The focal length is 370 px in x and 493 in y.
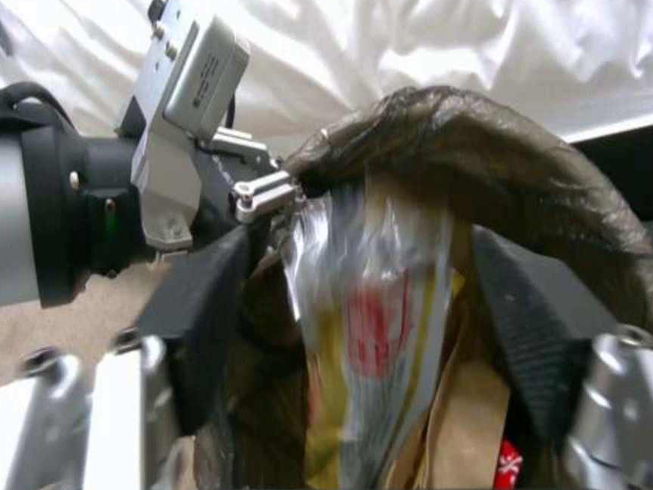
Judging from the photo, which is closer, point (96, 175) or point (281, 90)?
point (96, 175)

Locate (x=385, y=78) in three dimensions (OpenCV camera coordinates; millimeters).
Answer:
(72, -154, 451)

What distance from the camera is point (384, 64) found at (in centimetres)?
44.7

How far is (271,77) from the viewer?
19.65 inches

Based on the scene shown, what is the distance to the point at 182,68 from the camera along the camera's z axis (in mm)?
220

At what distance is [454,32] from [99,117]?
570 mm

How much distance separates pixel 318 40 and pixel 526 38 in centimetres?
23.1

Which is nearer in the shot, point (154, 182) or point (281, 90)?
point (154, 182)

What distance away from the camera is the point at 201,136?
241 millimetres

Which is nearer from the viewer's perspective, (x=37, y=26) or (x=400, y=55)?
(x=400, y=55)

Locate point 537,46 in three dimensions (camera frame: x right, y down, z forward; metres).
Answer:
(0.201, -0.142, 0.348)

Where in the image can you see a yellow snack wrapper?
(368, 332)

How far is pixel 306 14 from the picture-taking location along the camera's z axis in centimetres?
43.3

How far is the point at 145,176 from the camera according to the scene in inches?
8.47

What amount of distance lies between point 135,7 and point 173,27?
0.36 meters

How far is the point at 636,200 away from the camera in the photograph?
0.47m

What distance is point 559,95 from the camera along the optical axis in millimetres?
362

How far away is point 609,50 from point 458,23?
0.14m
